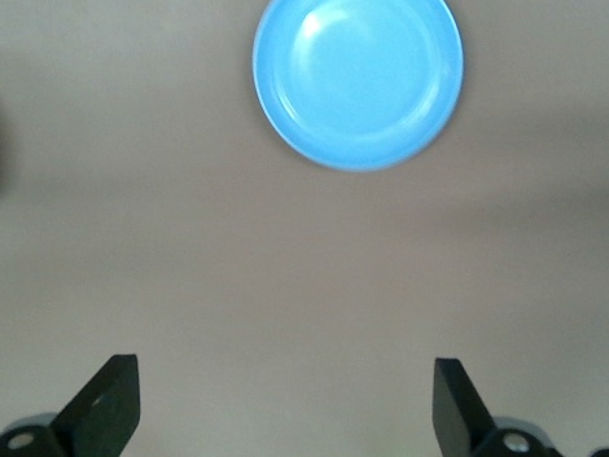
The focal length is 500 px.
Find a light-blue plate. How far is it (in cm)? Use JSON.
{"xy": [356, 51], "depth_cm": 49.2}
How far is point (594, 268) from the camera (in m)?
0.538
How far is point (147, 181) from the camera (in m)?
0.558
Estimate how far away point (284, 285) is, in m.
0.578
